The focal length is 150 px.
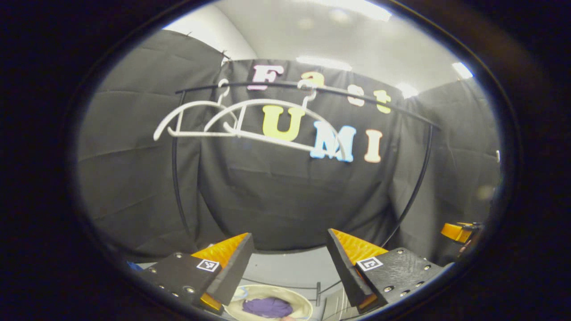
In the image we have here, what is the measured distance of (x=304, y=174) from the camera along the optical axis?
1.14 m

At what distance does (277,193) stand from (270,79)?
48.23 inches

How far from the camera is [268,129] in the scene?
1212 mm

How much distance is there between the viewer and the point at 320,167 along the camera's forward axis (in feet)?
3.68

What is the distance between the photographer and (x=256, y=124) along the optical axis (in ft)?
3.98

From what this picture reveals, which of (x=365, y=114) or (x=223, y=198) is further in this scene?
(x=223, y=198)

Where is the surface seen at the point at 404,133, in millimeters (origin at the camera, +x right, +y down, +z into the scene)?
(921, -260, 786)

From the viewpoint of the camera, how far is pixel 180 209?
1.822 feet

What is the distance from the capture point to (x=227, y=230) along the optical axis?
3.884 feet

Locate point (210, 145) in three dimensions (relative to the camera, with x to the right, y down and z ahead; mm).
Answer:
(-656, -171, 1120)

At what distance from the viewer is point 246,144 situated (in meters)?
1.16

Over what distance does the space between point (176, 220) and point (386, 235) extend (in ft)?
6.10

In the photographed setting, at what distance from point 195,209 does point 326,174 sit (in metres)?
1.22

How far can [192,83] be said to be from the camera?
878mm

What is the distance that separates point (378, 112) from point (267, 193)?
120.2 centimetres

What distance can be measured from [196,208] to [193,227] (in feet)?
0.73

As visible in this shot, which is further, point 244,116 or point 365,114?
point 244,116

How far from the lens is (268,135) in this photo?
3.980ft

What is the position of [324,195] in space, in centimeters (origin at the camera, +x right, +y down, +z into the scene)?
(32.9, 30.7, 112.6)

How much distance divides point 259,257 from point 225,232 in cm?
44.1
